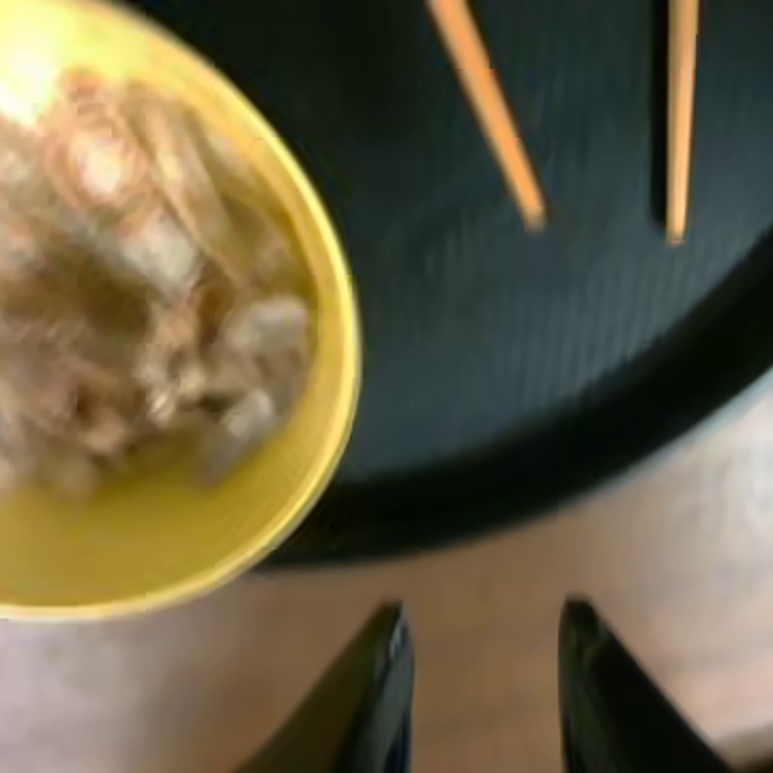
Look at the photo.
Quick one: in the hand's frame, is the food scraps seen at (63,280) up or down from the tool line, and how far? 2.4 cm up
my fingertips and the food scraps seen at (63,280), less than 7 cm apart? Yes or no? no
